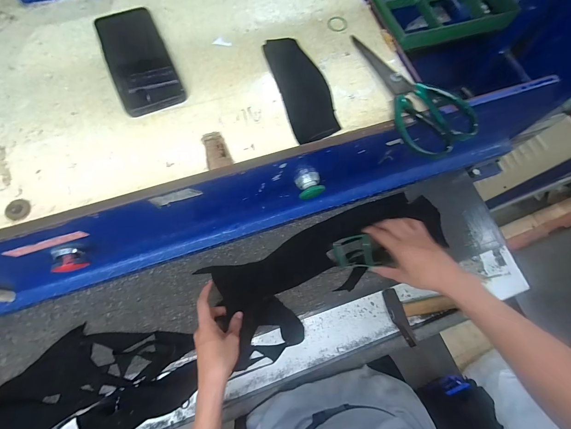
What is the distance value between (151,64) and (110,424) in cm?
59.7

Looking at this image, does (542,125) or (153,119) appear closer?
(153,119)

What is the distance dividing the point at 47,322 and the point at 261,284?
405 mm

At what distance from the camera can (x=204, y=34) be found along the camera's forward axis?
0.38 meters

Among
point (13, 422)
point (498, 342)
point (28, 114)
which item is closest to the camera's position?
point (28, 114)

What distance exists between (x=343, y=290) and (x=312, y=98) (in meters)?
0.39

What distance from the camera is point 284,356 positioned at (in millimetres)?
544

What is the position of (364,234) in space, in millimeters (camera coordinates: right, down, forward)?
(143, 36, 488)

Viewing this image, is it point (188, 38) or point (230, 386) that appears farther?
point (230, 386)

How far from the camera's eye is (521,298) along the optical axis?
192.6 centimetres

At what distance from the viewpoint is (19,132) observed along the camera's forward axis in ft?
1.04

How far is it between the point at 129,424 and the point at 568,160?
1596mm

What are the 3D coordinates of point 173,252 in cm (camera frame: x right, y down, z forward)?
(-19.5, 6.6, 47.1)

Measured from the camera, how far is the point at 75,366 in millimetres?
488

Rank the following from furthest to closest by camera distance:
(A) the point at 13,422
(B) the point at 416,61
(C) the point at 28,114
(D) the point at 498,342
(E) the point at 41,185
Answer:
(B) the point at 416,61, (A) the point at 13,422, (D) the point at 498,342, (C) the point at 28,114, (E) the point at 41,185

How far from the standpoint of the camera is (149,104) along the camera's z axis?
1.088ft

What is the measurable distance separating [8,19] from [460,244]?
89.0 centimetres

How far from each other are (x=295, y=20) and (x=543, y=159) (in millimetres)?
1277

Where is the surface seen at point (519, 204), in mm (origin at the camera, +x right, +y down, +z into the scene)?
(1601, -68, 1846)

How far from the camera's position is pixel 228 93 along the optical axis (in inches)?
13.85

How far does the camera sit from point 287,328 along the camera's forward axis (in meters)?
0.54

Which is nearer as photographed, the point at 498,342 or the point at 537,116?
the point at 498,342

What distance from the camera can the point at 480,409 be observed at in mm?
1123
